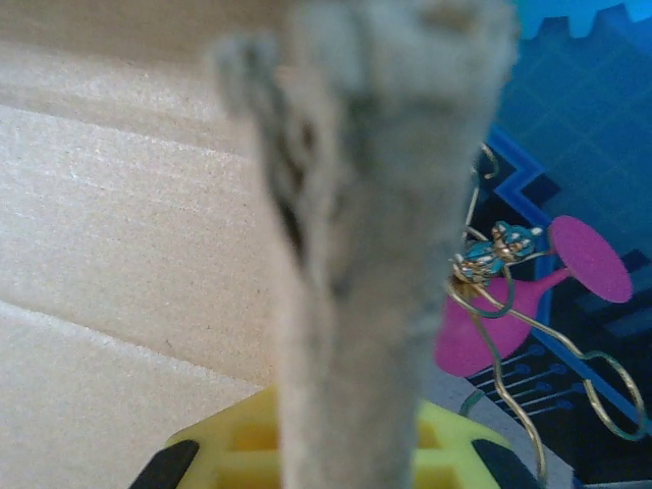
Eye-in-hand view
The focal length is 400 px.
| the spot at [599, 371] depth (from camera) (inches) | 18.4 |
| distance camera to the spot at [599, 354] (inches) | 17.8 |
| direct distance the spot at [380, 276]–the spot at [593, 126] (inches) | 14.6 |
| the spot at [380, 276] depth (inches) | 2.1 |
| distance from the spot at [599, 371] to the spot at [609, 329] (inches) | 2.7 |
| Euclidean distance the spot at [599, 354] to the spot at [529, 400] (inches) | 5.4 |
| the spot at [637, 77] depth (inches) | 11.9 |
